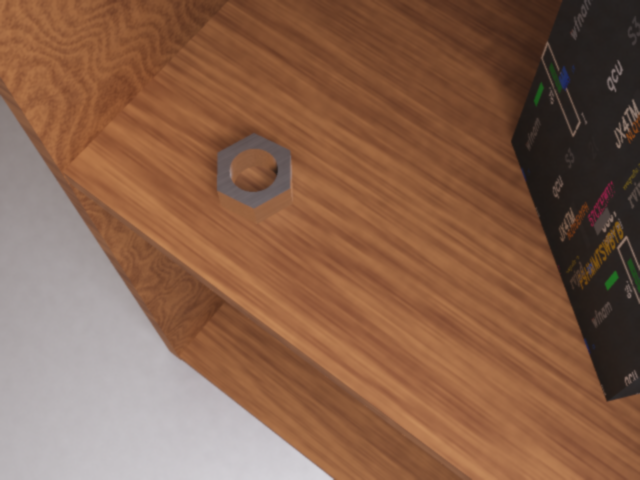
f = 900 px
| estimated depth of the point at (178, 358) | 58 cm. |
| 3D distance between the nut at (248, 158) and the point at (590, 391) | 14 cm. |
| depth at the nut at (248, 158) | 32 cm. |
